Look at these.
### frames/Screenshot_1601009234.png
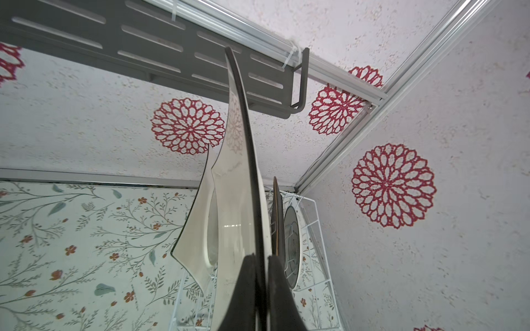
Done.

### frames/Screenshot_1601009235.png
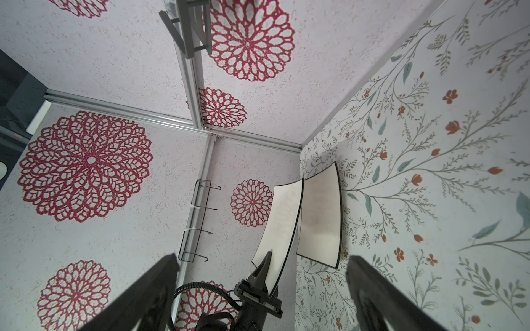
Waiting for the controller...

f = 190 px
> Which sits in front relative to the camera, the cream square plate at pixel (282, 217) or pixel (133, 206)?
cream square plate at pixel (282, 217)
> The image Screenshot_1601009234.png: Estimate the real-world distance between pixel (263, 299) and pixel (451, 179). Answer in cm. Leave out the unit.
50.9
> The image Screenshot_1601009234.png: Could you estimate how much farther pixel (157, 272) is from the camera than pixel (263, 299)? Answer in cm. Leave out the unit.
32.3
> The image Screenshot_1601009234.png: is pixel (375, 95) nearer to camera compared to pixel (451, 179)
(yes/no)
no
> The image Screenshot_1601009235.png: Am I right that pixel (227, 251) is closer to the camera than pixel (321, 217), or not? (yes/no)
no
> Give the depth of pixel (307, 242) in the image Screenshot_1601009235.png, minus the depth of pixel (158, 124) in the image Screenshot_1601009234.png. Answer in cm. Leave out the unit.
9.7
